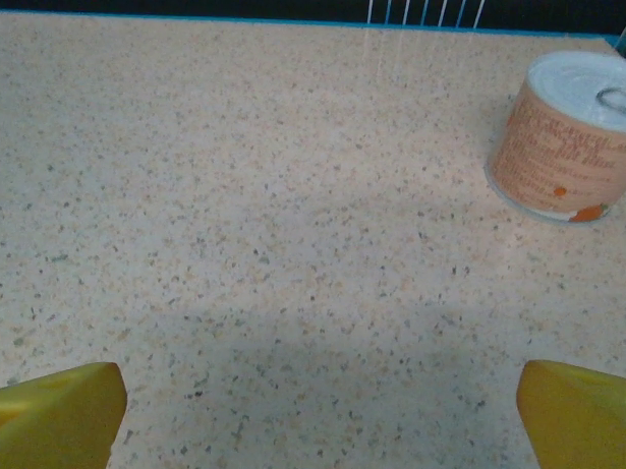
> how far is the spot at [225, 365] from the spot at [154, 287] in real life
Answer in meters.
roughly 0.054 meters
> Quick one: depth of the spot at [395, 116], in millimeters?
roughly 284 millimeters
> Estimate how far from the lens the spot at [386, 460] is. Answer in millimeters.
roughly 142 millimeters
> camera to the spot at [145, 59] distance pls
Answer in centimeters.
roughly 32.9 centimeters
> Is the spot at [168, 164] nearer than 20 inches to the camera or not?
yep
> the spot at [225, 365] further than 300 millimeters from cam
nope
